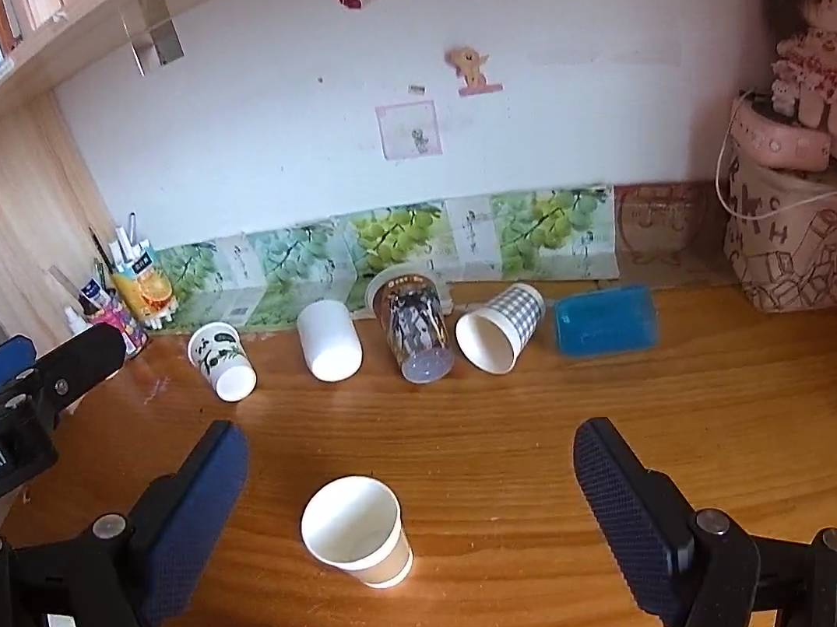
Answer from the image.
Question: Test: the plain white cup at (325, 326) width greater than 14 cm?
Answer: nope

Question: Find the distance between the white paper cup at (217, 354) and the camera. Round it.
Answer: Roughly 54 cm.

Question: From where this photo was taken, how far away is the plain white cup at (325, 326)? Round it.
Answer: 55 cm from the camera.

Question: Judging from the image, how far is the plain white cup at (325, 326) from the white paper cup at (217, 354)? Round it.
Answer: Around 14 cm.

